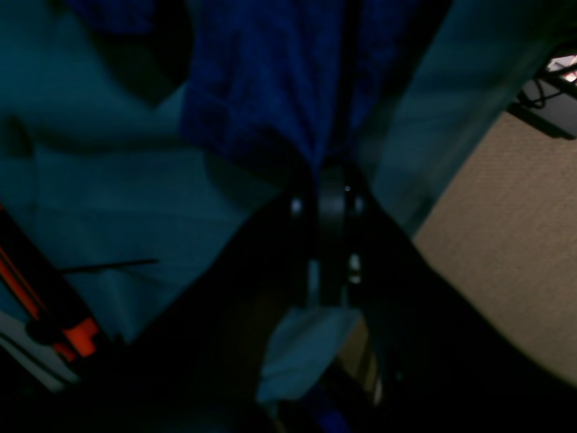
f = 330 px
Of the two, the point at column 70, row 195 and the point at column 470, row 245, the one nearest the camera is the point at column 70, row 195.
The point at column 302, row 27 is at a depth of 11.2 cm.
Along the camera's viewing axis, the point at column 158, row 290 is 21.0 cm out.
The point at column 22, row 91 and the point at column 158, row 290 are 12.7 cm apart.
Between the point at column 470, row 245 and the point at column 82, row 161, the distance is 91.7 cm.
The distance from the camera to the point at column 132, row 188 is 18.5 cm.
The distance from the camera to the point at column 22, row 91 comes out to 18.6 cm.
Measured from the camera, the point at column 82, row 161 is 19.1 cm away.
